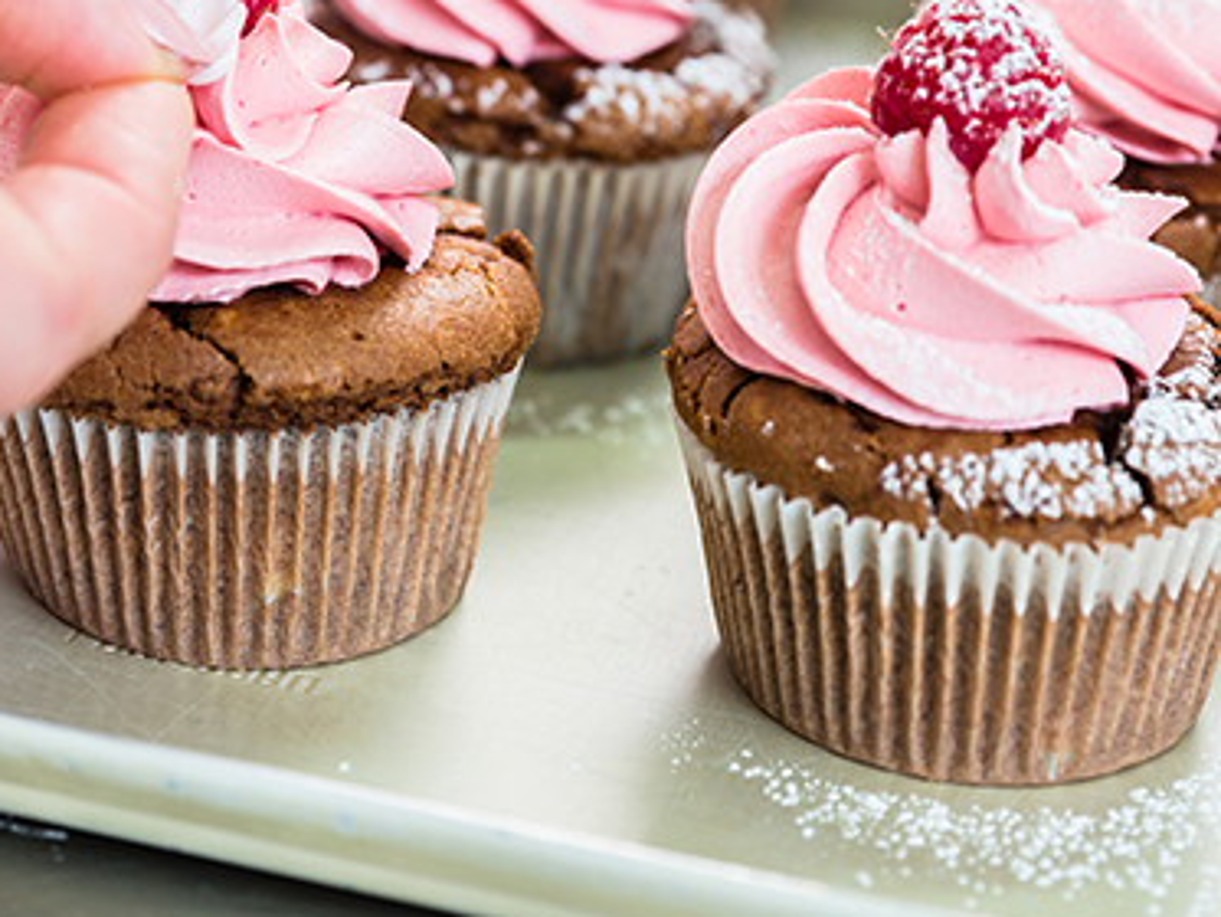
Question: Range to the raspberry seen at 973,76? Measure in cm. Answer in a sentence.
Answer: The camera is separated from the raspberry seen at 973,76 by 44.7 cm.

Question: ok so point 672,135 and the paper cupcake liner seen at 243,525, which one is further away from the camera in this shot
Answer in a sentence.
Answer: Seen from the camera, of point 672,135 and the paper cupcake liner seen at 243,525 the further one is point 672,135.

Question: Given the pink frosting swirl seen at 931,263 and point 564,414, return the one closer to the camera. Answer in a sentence.
Answer: From the camera's viewpoint, the closer of the pink frosting swirl seen at 931,263 and point 564,414 is the pink frosting swirl seen at 931,263.

Question: Which is at a greater distance from the camera, point 931,394 or point 24,306? Answer in a sentence.
Answer: Seen from the camera, of point 931,394 and point 24,306 the further one is point 931,394.

Question: Tell me how far into the scene the cupcake seen at 270,352 sits, measured from the camera. Measure in cm. Answer in a sentence.
Answer: The cupcake seen at 270,352 appears at a camera distance of 45.7 cm.

Question: distance from the pink frosting swirl seen at 931,263 to the raspberry seen at 973,76? Measure in cm. Answer in a sentence.
Answer: distance from the pink frosting swirl seen at 931,263 to the raspberry seen at 973,76 is roughly 2.2 cm

Question: In three-dimensional space, how far apart are the paper cupcake liner seen at 243,525 and the cupcake seen at 270,352? Measure in cm. Answer in a sentence.
Answer: The paper cupcake liner seen at 243,525 and the cupcake seen at 270,352 sit about 2.3 cm from each other.

Question: Say how far point 931,394 is from point 564,414. Measure in cm. Tell me briefly.
Answer: From point 931,394 to point 564,414 it is 9.1 cm.

